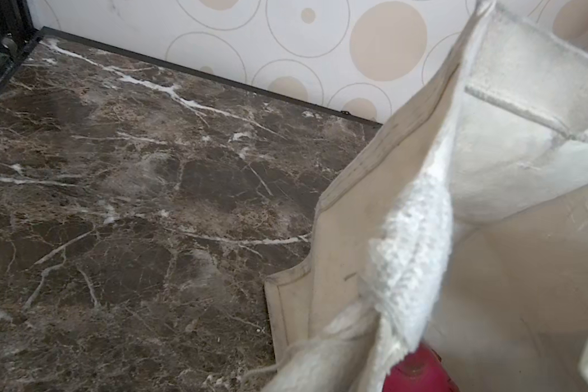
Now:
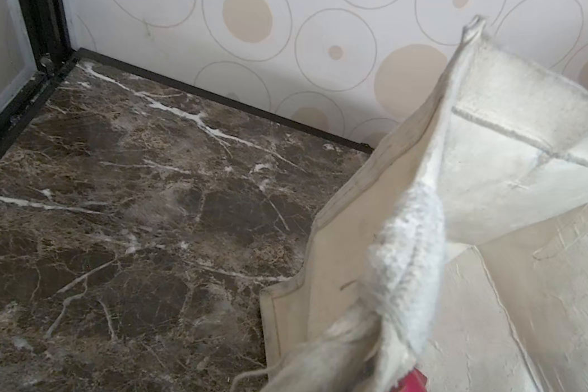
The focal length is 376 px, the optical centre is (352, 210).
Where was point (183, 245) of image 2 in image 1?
[164, 214]
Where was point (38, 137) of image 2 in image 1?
[4, 113]
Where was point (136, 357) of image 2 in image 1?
[121, 322]
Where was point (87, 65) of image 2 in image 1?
[51, 42]
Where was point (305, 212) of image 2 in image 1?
[287, 177]
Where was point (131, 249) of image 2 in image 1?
[109, 219]
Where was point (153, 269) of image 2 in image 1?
[134, 237]
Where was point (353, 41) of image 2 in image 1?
[325, 2]
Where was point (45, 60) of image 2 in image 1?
[7, 41]
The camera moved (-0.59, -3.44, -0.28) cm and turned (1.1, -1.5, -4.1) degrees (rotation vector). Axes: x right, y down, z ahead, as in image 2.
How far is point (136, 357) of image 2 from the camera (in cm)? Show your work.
In image 1: (121, 322)
Lens distortion: small, but non-square pixels can throw off triangulation
Depth by eye ≈ 29.8 cm
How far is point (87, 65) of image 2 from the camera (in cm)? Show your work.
In image 1: (51, 42)
Lens distortion: small, but non-square pixels can throw off triangulation
Depth by eye ≈ 43.8 cm
